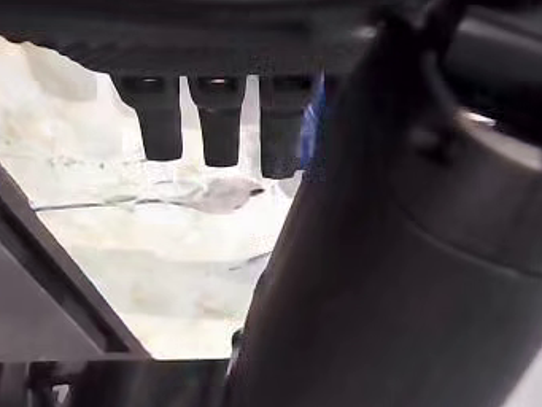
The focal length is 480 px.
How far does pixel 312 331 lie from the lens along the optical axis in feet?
0.230

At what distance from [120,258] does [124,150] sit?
0.125 m

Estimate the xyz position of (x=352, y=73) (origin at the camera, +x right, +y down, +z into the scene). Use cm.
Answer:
(1.1, -1.7, 6.3)

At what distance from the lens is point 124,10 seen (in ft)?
0.190

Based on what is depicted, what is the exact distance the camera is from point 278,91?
13.2 cm

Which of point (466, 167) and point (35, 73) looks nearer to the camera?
point (466, 167)

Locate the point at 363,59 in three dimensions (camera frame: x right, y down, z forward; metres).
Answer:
(0.012, -0.019, 0.061)

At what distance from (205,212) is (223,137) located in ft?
0.480

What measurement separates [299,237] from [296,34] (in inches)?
1.14

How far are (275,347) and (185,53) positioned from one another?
5.2 centimetres

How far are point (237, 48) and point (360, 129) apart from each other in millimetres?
27

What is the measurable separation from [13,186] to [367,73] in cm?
27.7

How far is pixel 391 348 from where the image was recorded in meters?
0.064

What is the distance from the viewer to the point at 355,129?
2.41 inches

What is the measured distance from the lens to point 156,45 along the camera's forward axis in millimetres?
74

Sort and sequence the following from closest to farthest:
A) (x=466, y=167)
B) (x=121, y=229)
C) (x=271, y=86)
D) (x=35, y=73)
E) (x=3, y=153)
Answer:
(x=466, y=167) < (x=271, y=86) < (x=35, y=73) < (x=3, y=153) < (x=121, y=229)

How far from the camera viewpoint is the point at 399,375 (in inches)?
2.57

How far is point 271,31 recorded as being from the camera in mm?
64

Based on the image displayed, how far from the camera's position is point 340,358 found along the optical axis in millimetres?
68

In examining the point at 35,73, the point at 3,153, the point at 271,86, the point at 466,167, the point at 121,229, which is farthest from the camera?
the point at 121,229

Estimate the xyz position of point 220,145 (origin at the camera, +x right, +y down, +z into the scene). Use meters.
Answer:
(-0.017, -0.020, 0.163)

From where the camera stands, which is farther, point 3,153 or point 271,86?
point 3,153

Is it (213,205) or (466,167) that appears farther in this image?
(213,205)
